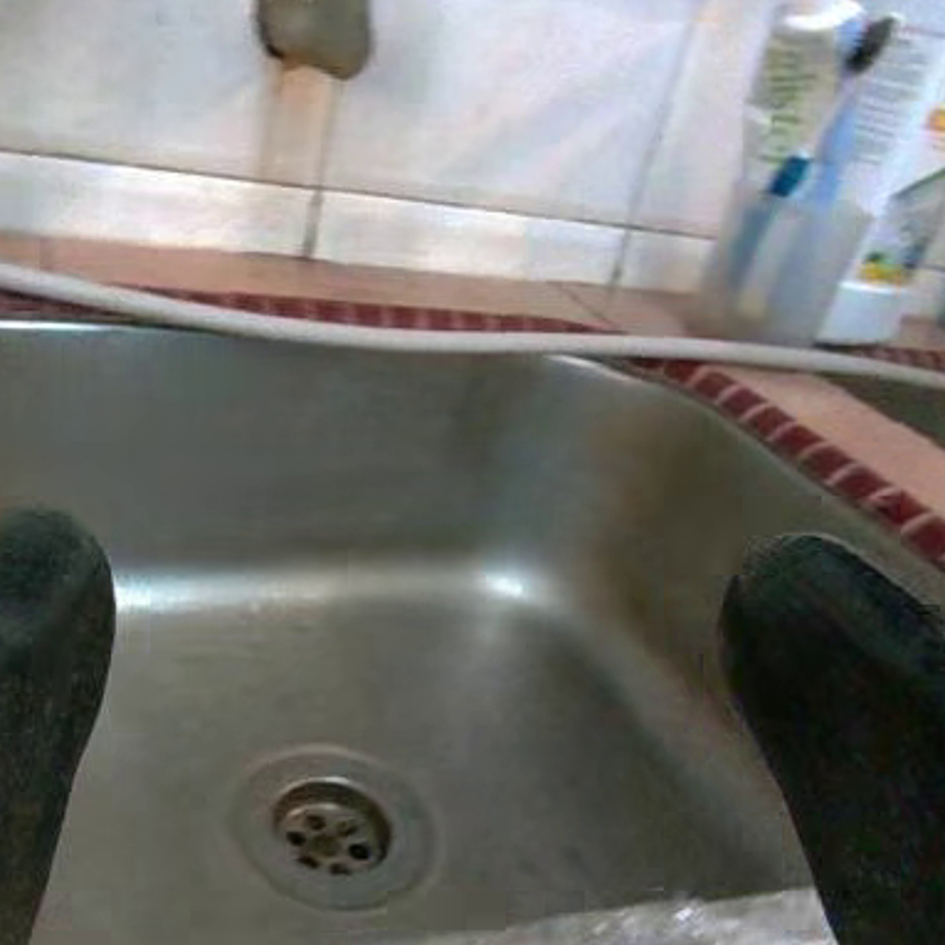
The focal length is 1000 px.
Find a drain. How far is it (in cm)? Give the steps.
Location: (334, 830)
Opposite edges: (235, 829), (430, 829)
Span in pixels = 430 - 235 = 195 px
Actual span ≈ 8.3 cm
Depth = focal length × actual span / span in pixels = 1000 × 8.3 / 195 = 42.6 cm
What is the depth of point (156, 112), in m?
0.458
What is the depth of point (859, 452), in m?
0.429
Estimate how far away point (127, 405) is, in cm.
43.2
